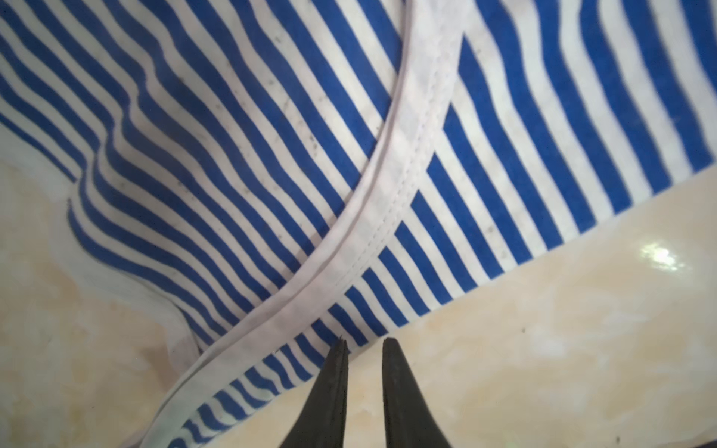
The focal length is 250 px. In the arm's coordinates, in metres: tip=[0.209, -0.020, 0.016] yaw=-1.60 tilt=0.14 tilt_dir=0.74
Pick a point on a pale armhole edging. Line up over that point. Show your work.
Pale armhole edging: pixel (359, 234)
Going straight down, the gripper lands at: (361, 336)
Offset right in the image ~ 0.000 m
Offset up in the image ~ 0.045 m
Image right, in the arm's axes = (cos(yaw), sin(yaw)) = (cos(-1.60), sin(-1.60)) = (-0.029, -1.000)
Image up, in the arm's axes = (-sin(yaw), cos(yaw)) = (1.000, -0.029)
Move = offset right * image right + offset up * image up = 0.000 * (-0.029, -1.000) + 0.045 * (1.000, -0.029) = (0.045, -0.001) m
Target = tip + move = (0.209, -0.020) + (0.045, -0.001) = (0.254, -0.021) m
Distance to move = sqrt(0.045**2 + (-0.001)**2) = 0.045 m
Lined up already (within 0.02 m)? 0.045 >= 0.02, so no
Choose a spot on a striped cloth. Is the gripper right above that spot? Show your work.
Striped cloth: pixel (202, 115)
Going straight down, the gripper lands at: (361, 336)
Offset right in the image ~ -0.050 m
Offset up in the image ~ 0.081 m
Image right, in the arm's axes = (cos(yaw), sin(yaw)) = (cos(-1.60), sin(-1.60)) = (-0.029, -1.000)
Image up, in the arm's axes = (-sin(yaw), cos(yaw)) = (1.000, -0.029)
Move = offset right * image right + offset up * image up = -0.050 * (-0.029, -1.000) + 0.081 * (1.000, -0.029) = (0.082, 0.048) m
Target = tip + move = (0.209, -0.020) + (0.082, 0.048) = (0.291, 0.028) m
Distance to move = sqrt(0.082**2 + 0.048**2) = 0.095 m
Lined up (within 0.02 m)? 0.095 >= 0.02, so no
